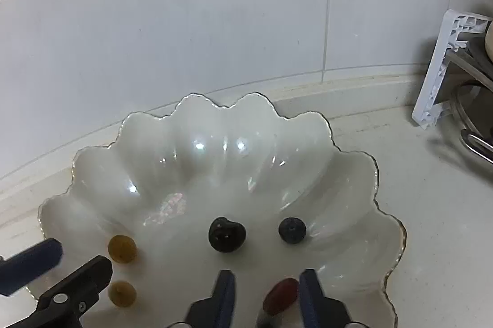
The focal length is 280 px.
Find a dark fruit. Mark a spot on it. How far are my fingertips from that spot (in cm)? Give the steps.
Where the fingertips would meet: pixel (269, 279), depth ≈ 12.9 cm
Dark fruit: pixel (226, 236), depth ≈ 21.2 cm
Forward = object depth - fingertip depth = 21.2 - 12.9 = 8.3 cm
Right of the fingertips ≈ -3.2 cm
Down from the fingertips ≈ -1.1 cm
Distance = √(forward² + right² + down²) = √(8.3² + (-3.2)² + (-1.1)²) = 9.0 cm
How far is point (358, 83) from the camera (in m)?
0.301
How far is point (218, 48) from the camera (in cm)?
22.9
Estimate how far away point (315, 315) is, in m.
0.088
